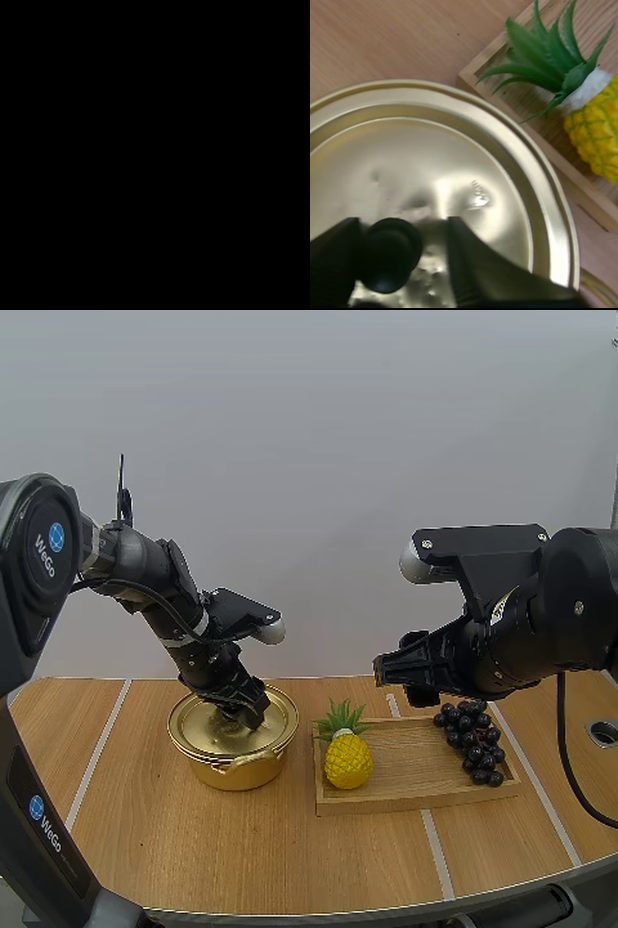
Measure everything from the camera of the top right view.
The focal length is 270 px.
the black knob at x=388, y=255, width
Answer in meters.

0.024 m

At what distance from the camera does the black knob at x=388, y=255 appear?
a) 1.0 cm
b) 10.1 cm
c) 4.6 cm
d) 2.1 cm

b) 10.1 cm

